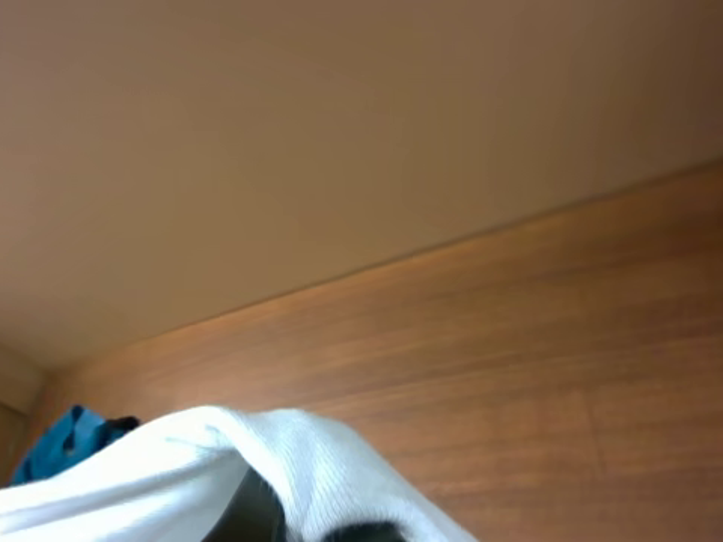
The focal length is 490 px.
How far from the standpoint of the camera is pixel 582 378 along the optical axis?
2.021 ft

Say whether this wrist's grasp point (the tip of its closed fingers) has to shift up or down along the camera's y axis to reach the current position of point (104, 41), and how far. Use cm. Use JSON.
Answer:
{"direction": "up", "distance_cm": 29.7}

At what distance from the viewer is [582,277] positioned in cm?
69.5

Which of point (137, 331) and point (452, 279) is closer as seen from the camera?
point (452, 279)

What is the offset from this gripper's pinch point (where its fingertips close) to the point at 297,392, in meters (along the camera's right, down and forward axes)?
(-0.093, 0.158, 0.675)

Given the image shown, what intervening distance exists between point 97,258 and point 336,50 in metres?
0.55

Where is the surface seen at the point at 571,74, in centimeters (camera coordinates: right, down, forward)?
(24.9, -23.5, 60.7)

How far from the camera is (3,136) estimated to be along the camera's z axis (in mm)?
609

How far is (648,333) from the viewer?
0.62 m

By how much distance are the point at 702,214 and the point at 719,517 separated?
0.37 meters

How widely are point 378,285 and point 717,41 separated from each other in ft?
1.73

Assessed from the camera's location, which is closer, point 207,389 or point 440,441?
point 440,441

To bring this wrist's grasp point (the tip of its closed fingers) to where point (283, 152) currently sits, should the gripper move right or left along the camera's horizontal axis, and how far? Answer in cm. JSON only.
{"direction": "left", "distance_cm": 9.8}

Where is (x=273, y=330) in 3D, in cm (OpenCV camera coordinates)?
(-16.0, 10.7, 87.2)

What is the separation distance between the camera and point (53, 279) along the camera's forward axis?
2.761 feet

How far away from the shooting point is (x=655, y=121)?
0.67 metres

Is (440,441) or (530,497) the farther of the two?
(440,441)

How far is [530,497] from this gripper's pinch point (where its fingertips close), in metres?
0.55

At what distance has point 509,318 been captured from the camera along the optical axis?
701mm

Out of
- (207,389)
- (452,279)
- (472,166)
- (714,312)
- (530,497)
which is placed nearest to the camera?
(530,497)

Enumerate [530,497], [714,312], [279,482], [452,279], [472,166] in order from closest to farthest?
[279,482], [530,497], [714,312], [472,166], [452,279]

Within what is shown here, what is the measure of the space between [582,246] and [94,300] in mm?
849

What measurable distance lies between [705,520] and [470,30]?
21.52 inches

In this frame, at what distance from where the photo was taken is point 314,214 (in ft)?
2.49

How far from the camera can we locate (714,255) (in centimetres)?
64.3

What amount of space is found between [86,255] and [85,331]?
0.26 metres

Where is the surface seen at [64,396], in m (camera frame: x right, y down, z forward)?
(-0.654, 0.278, 1.010)
